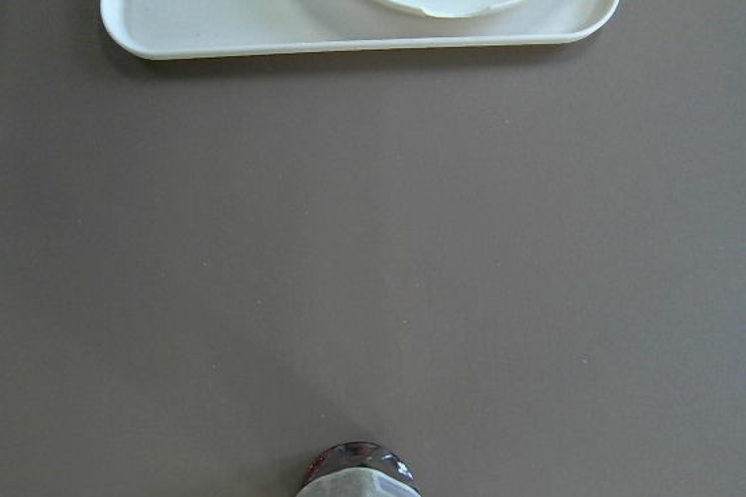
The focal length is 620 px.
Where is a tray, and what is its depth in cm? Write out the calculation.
Location: (159, 23)
Endpoints: (104, 24), (602, 24)
Size in the image = 602 - 104 = 498 px
Real size ≈ 29.1 cm
Depth = focal length * real size / size in the image = 620 * 29.1 / 498 = 36.2 cm
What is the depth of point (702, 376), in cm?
34.0
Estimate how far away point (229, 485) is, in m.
0.347
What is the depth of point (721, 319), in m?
0.343
